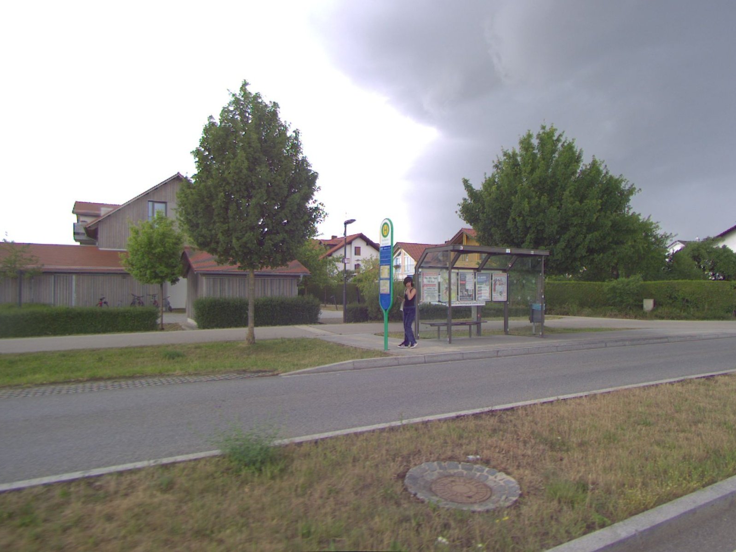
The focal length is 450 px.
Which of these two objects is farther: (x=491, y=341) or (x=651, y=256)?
(x=651, y=256)

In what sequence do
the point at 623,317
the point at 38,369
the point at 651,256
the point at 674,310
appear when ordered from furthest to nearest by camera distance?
1. the point at 651,256
2. the point at 674,310
3. the point at 623,317
4. the point at 38,369

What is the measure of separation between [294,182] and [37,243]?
27938 millimetres

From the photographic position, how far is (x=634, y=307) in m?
25.8

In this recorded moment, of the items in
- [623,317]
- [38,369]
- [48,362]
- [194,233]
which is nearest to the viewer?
[38,369]

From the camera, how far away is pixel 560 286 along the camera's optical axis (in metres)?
30.4

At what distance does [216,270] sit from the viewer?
739 inches

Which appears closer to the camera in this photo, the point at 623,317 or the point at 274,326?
the point at 274,326

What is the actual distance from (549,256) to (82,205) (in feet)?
137

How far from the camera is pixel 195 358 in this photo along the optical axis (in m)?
10.5

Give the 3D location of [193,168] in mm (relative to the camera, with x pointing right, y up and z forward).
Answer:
(-4406, 2605, 11370)

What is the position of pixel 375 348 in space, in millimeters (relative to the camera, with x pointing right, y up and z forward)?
(160, -1577, 10281)

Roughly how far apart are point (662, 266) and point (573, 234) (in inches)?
831

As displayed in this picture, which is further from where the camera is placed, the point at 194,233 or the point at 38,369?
the point at 194,233

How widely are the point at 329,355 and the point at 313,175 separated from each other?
4.64m

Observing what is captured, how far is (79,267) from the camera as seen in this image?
2791cm

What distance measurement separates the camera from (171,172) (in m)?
33.9

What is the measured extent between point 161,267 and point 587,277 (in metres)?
25.4

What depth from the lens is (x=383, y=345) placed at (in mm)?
10517

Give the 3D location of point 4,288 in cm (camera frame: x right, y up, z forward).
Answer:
(-2160, -69, 2641)

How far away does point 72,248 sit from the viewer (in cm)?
3082

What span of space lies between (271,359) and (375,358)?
242 centimetres

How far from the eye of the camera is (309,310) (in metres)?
19.1
